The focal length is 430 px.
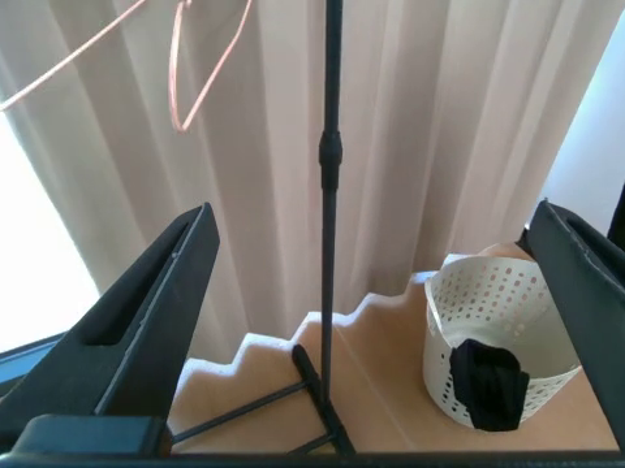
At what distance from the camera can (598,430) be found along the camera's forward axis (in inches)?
42.83

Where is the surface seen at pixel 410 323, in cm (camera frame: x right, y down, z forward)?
(32.4, 29.0, 137.0)

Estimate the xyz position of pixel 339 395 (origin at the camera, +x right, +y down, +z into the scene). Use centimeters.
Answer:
(7.8, 45.4, 119.2)

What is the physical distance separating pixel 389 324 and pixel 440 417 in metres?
0.33

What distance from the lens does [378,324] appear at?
1367mm

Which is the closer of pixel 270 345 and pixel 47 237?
pixel 47 237

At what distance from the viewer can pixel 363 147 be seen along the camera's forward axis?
3.148 feet

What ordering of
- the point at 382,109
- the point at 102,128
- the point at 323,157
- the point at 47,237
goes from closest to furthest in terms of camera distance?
the point at 323,157 → the point at 102,128 → the point at 382,109 → the point at 47,237

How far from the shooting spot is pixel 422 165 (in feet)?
3.48

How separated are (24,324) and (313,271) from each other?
788mm

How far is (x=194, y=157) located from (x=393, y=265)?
72.3cm

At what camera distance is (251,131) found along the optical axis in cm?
84.0

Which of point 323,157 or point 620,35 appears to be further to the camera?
point 620,35

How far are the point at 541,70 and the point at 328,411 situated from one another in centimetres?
105.8

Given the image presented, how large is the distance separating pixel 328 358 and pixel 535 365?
2.027 ft

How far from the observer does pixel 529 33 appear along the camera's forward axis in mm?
966

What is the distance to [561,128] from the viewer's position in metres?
1.24

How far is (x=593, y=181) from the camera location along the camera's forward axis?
49.48 inches

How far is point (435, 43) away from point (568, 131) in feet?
2.26

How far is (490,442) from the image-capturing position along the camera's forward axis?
1084 millimetres

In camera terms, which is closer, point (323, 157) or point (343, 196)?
point (323, 157)

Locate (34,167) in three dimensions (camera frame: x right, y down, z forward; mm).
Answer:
(-433, -105, 698)

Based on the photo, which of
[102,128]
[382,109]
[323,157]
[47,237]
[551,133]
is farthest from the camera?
[551,133]
